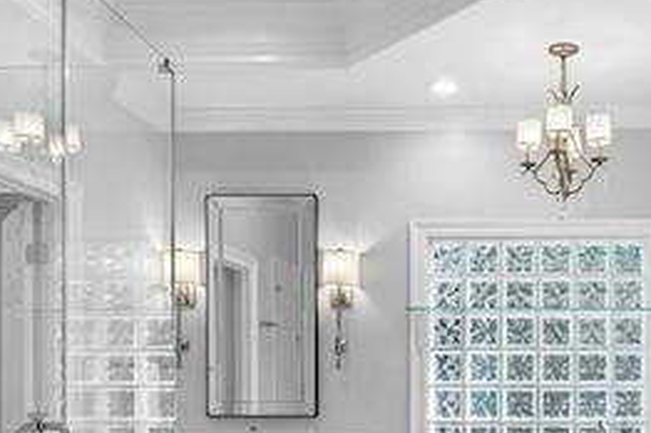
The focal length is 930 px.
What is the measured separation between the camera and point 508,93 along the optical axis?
15.2ft

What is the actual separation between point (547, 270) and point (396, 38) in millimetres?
1662

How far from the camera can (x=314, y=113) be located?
5.14 meters

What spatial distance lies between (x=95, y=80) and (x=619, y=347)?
3151mm

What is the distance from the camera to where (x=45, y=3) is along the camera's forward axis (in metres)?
2.48

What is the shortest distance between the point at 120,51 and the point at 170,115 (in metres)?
0.31

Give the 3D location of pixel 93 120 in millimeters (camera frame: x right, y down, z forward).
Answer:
(-608, -245, 2707)

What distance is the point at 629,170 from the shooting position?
479cm

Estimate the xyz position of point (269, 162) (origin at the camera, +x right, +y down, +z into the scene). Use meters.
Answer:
(-0.28, -0.28, 5.23)

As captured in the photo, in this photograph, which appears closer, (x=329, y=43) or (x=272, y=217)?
(x=329, y=43)

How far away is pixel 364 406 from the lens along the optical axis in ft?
16.1

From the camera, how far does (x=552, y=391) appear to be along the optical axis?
4.83 metres

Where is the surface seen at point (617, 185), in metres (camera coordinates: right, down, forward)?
(1.53, -0.17, 4.80)

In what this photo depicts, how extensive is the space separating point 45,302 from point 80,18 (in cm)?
73

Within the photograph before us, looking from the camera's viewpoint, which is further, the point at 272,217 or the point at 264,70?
the point at 272,217

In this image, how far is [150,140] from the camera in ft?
9.64

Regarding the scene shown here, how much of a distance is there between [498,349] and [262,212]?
4.80 feet

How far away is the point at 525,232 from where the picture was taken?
16.1 feet

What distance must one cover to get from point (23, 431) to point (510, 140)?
3.20m

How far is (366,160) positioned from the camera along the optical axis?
511cm
